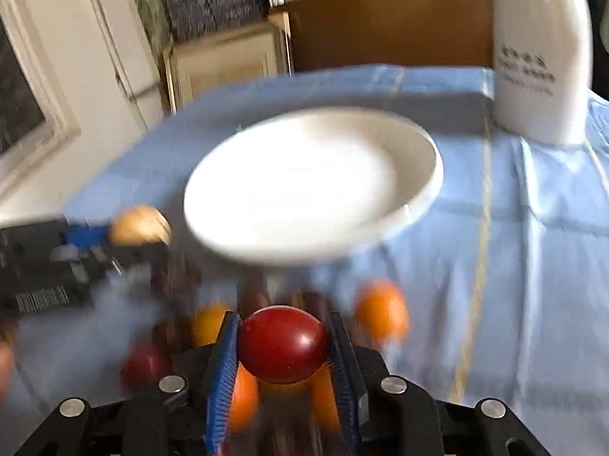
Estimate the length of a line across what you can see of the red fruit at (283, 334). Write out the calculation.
True size ~ 3.0 cm
Endpoints: (283, 305), (283, 385)
Size in pixels = 385 - 305 = 80 px
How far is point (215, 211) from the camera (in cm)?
34.3
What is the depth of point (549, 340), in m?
0.170
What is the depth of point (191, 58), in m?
1.322
